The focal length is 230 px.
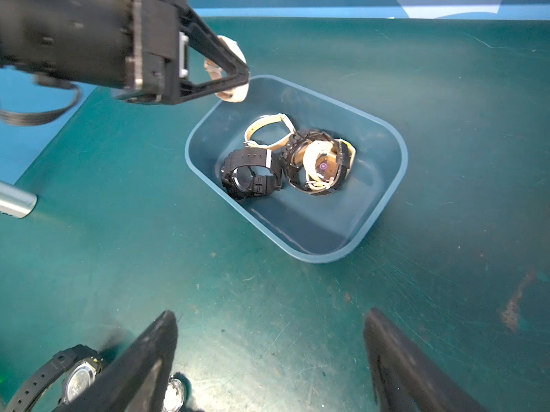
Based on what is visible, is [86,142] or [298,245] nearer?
[298,245]

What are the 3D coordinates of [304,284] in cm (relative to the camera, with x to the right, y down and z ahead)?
(3.2, 8.2, 26.6)

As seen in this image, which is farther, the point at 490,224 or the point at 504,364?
the point at 490,224

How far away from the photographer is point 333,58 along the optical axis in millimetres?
406

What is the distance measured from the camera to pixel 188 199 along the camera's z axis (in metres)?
0.346

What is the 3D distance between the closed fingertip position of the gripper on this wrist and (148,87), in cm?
14.3

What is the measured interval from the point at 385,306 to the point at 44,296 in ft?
1.510

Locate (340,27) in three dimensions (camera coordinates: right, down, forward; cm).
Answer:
(12.3, -31.7, 43.6)

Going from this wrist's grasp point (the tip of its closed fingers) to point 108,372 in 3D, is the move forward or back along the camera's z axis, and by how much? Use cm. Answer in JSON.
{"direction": "back", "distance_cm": 3.0}

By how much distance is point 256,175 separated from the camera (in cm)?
31.3

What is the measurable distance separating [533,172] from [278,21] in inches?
19.25

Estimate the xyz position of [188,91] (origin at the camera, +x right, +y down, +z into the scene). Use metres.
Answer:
(-0.062, -0.076, 0.160)

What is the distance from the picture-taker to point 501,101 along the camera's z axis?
31.1 cm

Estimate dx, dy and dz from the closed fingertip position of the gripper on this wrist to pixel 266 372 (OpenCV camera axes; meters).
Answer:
(-0.009, 0.109, 0.144)

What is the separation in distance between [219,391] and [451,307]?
243 millimetres

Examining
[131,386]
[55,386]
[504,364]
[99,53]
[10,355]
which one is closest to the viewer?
[131,386]

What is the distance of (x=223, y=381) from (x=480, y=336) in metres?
0.246

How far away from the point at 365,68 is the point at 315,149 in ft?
0.734

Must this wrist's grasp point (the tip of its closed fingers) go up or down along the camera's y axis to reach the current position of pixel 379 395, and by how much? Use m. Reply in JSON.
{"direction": "down", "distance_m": 0.018}

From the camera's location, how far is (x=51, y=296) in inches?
12.75

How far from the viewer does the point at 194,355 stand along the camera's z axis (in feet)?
0.845

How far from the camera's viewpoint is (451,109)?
0.320m

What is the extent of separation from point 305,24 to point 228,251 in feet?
1.463

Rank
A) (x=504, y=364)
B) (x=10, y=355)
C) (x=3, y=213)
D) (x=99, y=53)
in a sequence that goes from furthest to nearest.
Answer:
(x=3, y=213), (x=10, y=355), (x=504, y=364), (x=99, y=53)

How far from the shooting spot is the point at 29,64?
0.108 meters

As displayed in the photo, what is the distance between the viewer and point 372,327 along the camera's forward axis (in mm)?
94

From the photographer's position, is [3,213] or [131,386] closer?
[131,386]
